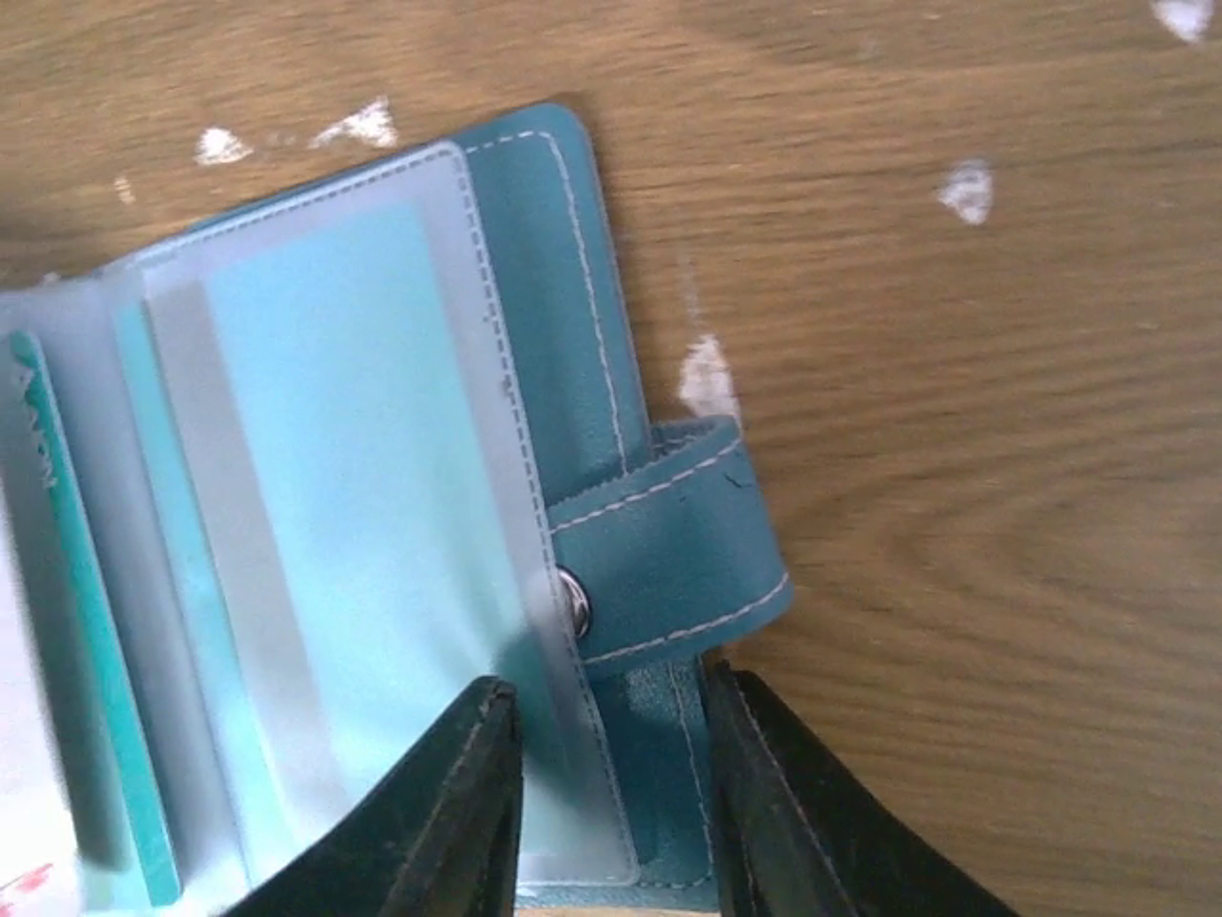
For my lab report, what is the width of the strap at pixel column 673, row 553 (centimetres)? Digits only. 2.3
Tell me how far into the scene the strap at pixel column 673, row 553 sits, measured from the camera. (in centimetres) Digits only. 8.2
